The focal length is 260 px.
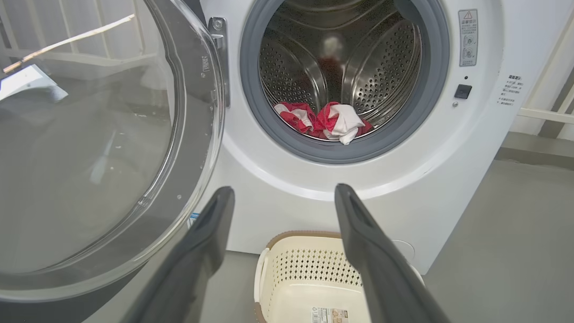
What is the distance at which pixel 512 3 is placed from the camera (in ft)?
1.104

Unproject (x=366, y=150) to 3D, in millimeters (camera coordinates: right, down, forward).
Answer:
(150, -21, 490)

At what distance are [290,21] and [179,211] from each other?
0.617 meters

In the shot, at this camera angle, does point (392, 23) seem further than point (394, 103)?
Yes

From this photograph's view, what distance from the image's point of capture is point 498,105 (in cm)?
40.5

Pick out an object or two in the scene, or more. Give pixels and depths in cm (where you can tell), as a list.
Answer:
- perforated steel drum (377, 42): 69.9 cm
- swung-out washing machine door (68, 138)

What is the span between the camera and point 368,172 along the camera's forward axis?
515 millimetres

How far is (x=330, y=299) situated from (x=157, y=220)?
17.86 inches

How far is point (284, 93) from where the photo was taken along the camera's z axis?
2.700 ft

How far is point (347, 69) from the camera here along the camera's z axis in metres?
0.754

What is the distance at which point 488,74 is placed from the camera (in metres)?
0.395

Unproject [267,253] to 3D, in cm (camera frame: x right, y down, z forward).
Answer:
(-3.9, 18.1, 50.8)

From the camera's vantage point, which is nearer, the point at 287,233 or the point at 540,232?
the point at 287,233

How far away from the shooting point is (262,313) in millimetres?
406

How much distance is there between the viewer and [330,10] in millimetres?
670

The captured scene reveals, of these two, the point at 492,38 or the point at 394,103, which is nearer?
the point at 492,38

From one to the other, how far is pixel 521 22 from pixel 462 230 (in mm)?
673

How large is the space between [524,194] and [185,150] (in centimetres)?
133.1
